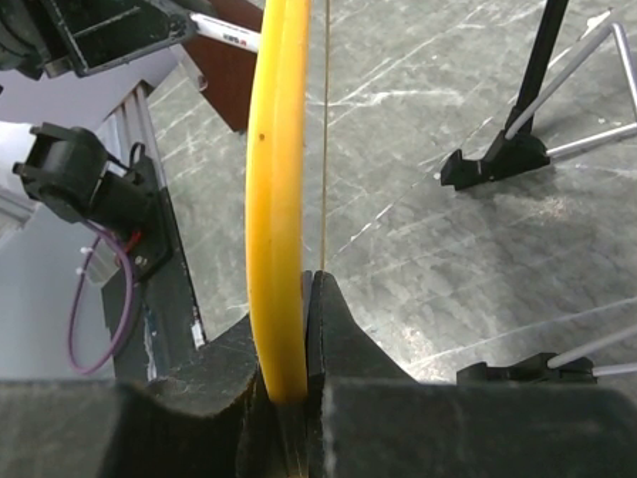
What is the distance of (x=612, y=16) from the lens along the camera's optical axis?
39.7 cm

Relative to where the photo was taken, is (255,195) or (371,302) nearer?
(255,195)

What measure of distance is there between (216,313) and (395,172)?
0.214m

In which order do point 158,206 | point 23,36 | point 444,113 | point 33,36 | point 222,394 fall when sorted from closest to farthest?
1. point 222,394
2. point 33,36
3. point 23,36
4. point 444,113
5. point 158,206

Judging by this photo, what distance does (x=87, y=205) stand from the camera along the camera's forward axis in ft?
1.972

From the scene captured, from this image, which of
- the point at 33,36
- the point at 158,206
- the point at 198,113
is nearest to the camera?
the point at 33,36

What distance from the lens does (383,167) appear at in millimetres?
474

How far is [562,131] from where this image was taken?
1.256 feet

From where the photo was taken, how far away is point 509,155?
0.372 m

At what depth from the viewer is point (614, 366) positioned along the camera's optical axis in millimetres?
301

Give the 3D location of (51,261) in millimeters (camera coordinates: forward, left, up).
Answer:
(796, 378, -31)

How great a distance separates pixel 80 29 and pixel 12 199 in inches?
26.72

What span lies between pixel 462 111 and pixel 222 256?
269mm

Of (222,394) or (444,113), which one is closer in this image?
(222,394)

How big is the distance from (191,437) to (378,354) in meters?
0.049

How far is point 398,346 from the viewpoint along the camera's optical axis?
392 mm

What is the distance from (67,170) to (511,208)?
439mm

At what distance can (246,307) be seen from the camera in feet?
1.664

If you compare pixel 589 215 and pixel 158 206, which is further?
pixel 158 206

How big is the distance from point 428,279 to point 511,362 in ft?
0.278

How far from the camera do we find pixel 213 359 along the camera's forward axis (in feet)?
0.290

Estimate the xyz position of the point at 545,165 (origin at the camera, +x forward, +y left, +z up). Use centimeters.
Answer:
(38.0, -15.6, 5.0)

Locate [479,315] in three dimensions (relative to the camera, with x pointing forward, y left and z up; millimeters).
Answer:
(365, -105, -49)
